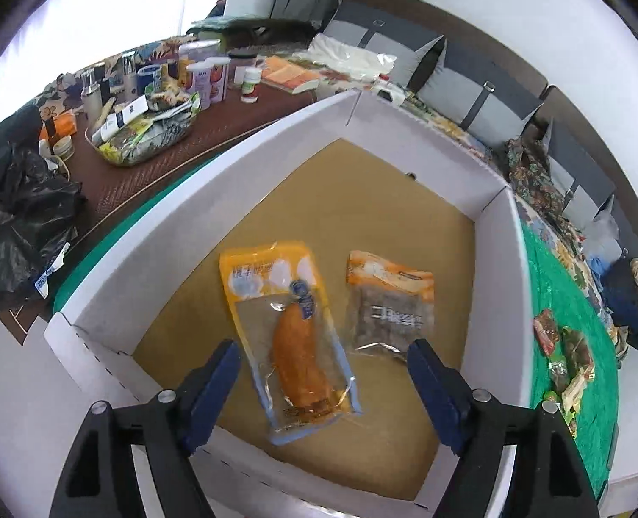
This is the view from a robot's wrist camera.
Q: From this vantage point, how far off is point (436, 216)?
A: 36.8 centimetres.
Q: Depth reading at the sausage packet?
A: 20.9 centimetres.
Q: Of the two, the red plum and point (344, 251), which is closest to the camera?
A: I can't tell, because I don't see any red plum.
Q: Do you have the white box in sight?
A: Yes.
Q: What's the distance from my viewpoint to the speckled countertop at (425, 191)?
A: I can't tell, because I don't see any speckled countertop.
Q: How far is point (489, 106) located from point (392, 401)?
A: 127.3 centimetres.
